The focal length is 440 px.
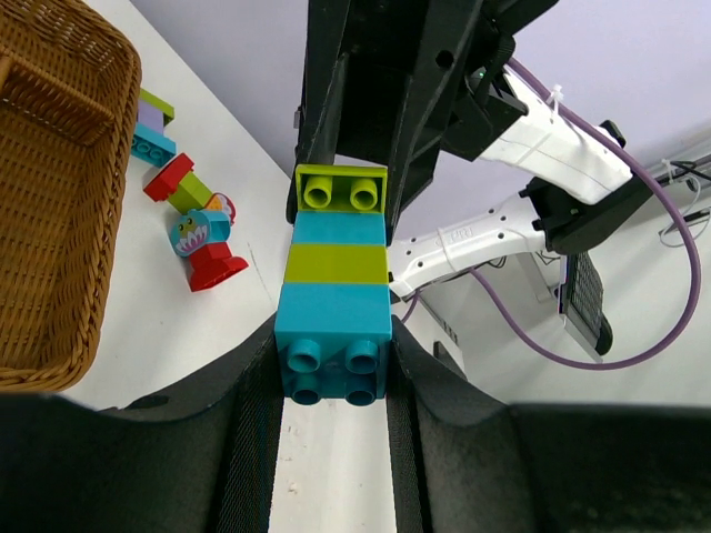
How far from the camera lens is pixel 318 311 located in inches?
4.66

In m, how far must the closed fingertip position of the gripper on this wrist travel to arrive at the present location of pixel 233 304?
0.405

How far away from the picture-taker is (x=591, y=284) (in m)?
0.843

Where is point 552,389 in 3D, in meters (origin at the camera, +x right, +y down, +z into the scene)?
(0.638, 0.386, 1.387)

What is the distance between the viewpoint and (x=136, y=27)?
588mm

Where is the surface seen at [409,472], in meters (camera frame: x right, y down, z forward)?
(0.010, 0.037, 0.078)

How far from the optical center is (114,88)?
46.2 cm

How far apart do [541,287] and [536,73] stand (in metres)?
0.438

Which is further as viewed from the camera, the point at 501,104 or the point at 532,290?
the point at 532,290

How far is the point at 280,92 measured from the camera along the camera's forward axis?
718 millimetres

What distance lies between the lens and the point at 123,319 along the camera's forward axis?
0.401m

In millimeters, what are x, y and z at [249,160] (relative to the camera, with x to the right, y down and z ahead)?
(-166, -173, 689)

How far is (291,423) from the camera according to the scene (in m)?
0.521

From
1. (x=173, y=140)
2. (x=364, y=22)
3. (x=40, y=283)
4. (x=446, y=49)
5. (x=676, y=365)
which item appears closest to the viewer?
(x=446, y=49)

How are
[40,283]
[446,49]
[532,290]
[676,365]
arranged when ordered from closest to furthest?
[446,49], [40,283], [532,290], [676,365]

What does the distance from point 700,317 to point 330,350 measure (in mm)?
1371

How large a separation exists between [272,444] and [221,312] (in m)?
0.416

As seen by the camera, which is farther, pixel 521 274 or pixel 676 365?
pixel 676 365

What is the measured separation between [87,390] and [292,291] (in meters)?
0.313

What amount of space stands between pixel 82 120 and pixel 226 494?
44.4cm

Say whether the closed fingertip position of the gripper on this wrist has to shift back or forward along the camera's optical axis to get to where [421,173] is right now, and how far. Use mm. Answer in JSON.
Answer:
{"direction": "forward", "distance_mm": 73}

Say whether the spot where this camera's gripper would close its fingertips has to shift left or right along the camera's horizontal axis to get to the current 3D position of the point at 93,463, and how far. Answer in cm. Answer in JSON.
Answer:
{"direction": "left", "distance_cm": 2.0}

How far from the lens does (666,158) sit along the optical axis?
29.57 inches

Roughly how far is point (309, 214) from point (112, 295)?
33.0 centimetres

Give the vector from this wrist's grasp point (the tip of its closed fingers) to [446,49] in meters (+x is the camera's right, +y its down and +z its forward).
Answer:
(0.043, -0.107, 0.026)

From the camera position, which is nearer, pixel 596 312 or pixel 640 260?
pixel 596 312

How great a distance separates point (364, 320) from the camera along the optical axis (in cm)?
11.6
